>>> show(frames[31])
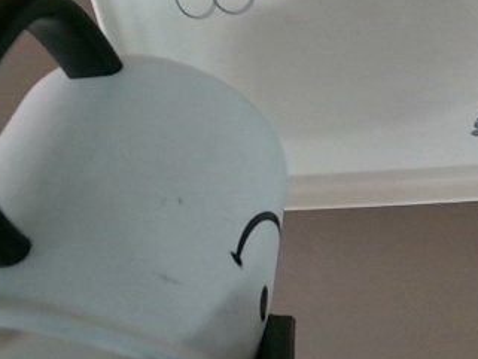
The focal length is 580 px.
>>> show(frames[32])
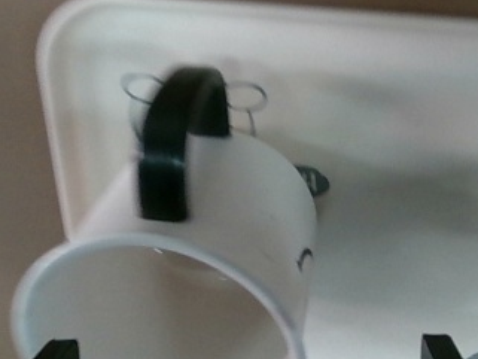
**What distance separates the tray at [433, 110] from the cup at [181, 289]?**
The distance from the tray at [433, 110] to the cup at [181, 289] is 13.6 centimetres.

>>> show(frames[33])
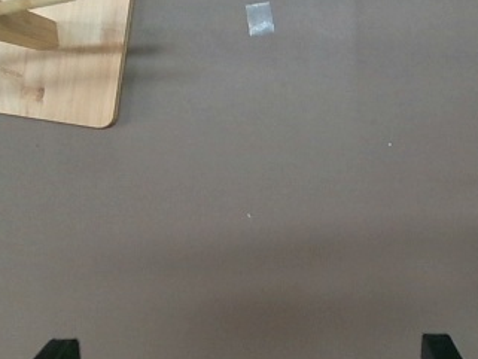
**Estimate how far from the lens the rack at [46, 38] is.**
The rack at [46, 38] sits 54.3 centimetres from the camera.

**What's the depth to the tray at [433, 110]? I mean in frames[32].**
The camera is separated from the tray at [433, 110] by 22.2 centimetres.

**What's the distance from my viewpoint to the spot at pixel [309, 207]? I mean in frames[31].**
From the lens, the spot at pixel [309, 207] is about 35.3 centimetres away.

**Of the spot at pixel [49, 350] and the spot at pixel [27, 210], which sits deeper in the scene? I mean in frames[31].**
Out of the spot at pixel [49, 350] and the spot at pixel [27, 210], the one further from the camera is the spot at pixel [49, 350].

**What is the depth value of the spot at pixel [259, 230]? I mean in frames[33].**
The spot at pixel [259, 230] is at a depth of 57.2 centimetres.

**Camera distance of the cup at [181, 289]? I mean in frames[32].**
Measured from the camera, the cup at [181, 289] is 26.8 centimetres away.

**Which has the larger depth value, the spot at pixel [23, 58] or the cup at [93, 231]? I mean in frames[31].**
Of the spot at pixel [23, 58] and the cup at [93, 231], the one sitting further away is the spot at pixel [23, 58].

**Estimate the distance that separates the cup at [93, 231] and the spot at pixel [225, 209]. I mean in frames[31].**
The estimated distance from the spot at pixel [225, 209] to the cup at [93, 231] is 3.3 centimetres.

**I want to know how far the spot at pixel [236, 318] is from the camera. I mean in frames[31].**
The depth of the spot at pixel [236, 318] is 13.0 centimetres.

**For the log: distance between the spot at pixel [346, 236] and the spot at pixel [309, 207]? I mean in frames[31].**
In the real scene, the spot at pixel [346, 236] and the spot at pixel [309, 207] are separated by 3.7 centimetres, point to point.

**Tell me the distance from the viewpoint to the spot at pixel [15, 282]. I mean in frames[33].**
From where the picture was taken, the spot at pixel [15, 282] is about 60.4 centimetres away.

